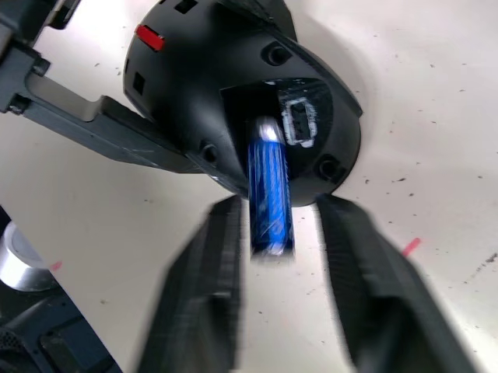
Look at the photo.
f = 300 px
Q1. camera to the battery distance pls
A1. 3.7 in.

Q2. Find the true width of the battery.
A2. 0.5 in.

